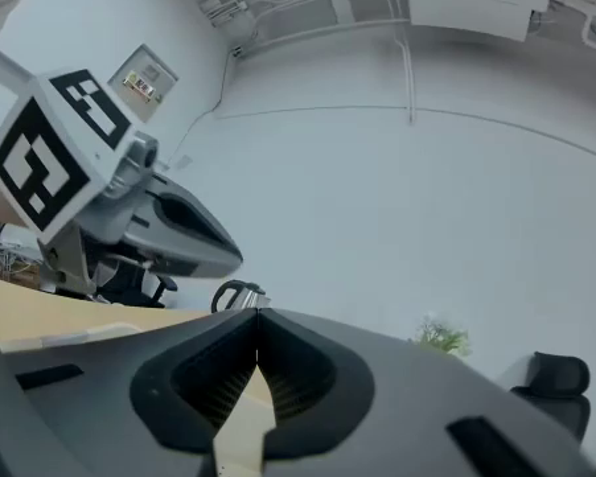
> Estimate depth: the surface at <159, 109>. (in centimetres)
113.6 cm.
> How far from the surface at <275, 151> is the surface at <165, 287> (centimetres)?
102.2 cm.
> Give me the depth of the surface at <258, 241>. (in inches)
40.9 in.
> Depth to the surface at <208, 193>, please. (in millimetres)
1271 mm.
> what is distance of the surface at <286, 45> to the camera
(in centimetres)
138.2 cm.
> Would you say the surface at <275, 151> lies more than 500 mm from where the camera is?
Yep.
